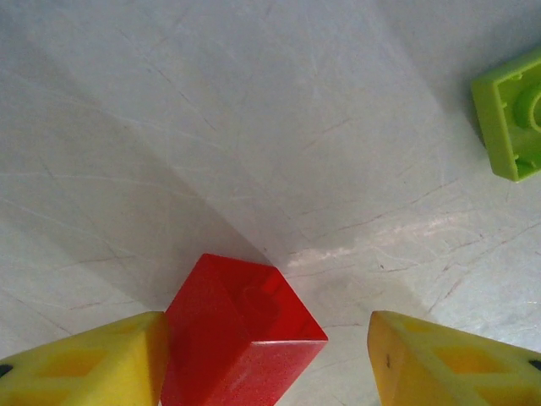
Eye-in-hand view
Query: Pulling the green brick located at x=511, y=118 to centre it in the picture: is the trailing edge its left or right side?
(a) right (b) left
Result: a
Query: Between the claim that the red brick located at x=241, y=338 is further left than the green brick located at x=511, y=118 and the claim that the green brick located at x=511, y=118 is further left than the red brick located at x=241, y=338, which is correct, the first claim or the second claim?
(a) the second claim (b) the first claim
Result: b
